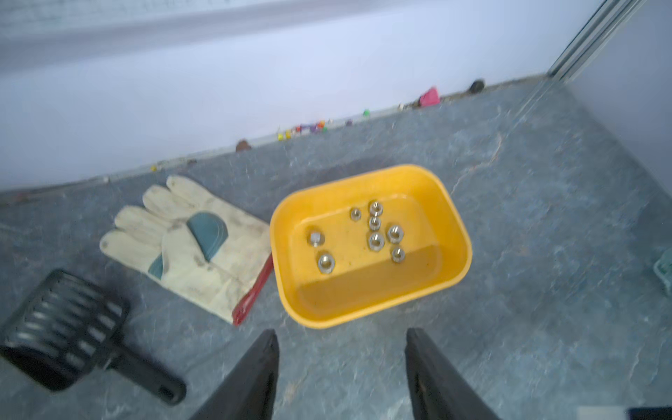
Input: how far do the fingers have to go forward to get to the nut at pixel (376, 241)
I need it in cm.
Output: Around 23.8 cm forward.
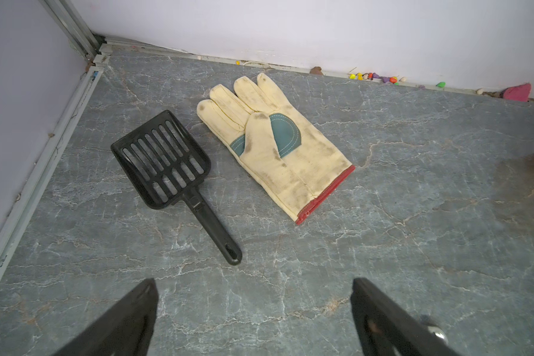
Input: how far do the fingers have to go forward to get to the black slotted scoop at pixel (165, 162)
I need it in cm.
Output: Around 22.1 cm forward.
